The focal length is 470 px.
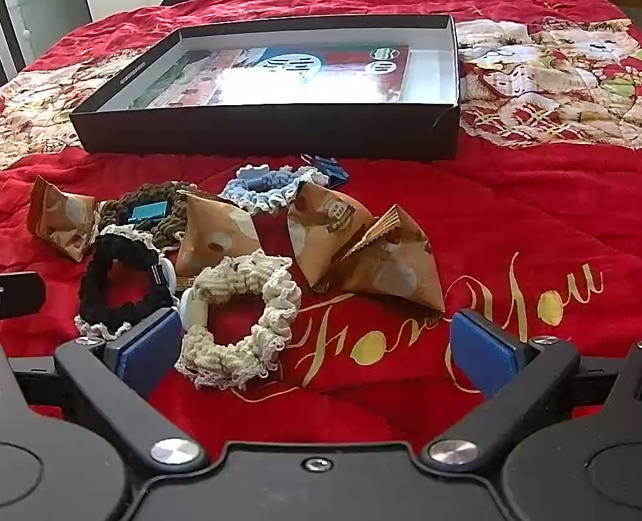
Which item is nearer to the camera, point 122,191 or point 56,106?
point 122,191

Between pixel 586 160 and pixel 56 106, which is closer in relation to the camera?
pixel 586 160

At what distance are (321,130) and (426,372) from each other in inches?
7.35

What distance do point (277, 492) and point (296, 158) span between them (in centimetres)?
29.9

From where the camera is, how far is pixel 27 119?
1.518 ft

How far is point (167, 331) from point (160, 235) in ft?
0.531

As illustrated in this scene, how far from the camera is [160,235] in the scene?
0.269 meters

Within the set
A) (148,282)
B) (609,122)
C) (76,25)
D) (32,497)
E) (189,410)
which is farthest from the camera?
(76,25)

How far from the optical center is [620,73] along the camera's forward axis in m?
0.381

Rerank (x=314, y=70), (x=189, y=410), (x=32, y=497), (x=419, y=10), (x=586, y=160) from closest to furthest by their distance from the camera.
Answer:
(x=32, y=497) → (x=189, y=410) → (x=586, y=160) → (x=314, y=70) → (x=419, y=10)

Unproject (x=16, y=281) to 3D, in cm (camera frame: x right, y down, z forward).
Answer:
(-13.2, 1.3, 17.7)

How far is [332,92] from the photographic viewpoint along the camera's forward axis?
393 millimetres

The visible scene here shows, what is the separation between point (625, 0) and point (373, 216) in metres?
0.826

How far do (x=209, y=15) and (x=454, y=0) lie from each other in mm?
368

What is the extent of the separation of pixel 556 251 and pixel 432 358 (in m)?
0.100

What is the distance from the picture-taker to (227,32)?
1.609 feet

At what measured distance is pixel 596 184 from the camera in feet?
0.887

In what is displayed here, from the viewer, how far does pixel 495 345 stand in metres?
0.108

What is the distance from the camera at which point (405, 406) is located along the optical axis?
18.7 cm

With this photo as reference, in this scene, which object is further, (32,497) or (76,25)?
(76,25)

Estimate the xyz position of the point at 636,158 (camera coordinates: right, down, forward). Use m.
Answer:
(0.231, -0.067, 0.286)

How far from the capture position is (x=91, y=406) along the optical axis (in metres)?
0.069

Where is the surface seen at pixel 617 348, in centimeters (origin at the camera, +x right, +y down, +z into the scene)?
(13.8, 4.6, 18.9)
